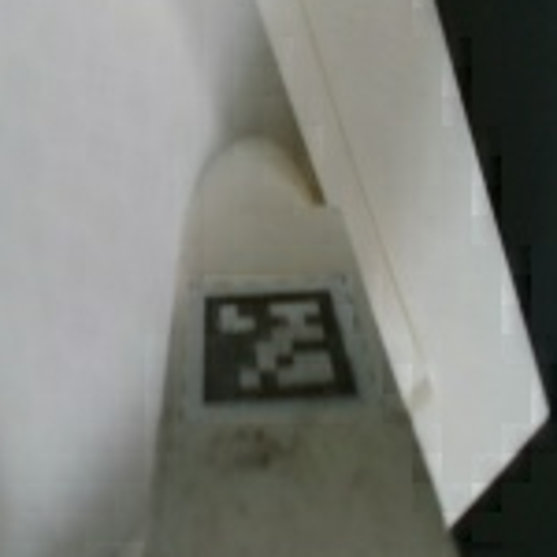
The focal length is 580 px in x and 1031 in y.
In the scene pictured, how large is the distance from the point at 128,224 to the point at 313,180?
4.4 centimetres

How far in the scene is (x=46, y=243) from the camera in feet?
0.440

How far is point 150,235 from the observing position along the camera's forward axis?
0.137 meters

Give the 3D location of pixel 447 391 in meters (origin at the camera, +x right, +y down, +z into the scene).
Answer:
(0.037, 0.014, 0.130)

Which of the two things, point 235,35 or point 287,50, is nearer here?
point 287,50

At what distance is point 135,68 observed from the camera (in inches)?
5.08

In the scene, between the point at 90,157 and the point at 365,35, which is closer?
the point at 365,35

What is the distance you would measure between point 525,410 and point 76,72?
0.108 meters

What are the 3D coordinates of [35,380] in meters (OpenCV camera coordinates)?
(-0.060, 0.014, 0.141)

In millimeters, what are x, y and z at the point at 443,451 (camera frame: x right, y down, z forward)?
(37, 22, 133)

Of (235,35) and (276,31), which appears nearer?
(276,31)

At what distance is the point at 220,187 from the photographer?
12.3cm

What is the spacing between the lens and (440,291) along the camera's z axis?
12.4 centimetres

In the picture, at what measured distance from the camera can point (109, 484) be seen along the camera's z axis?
14.9cm

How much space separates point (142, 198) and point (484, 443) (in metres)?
0.084

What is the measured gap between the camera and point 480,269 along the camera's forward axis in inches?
4.90

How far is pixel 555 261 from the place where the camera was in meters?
0.158

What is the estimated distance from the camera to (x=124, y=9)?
126 millimetres

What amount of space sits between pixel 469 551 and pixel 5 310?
132mm

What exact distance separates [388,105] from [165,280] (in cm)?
5.8
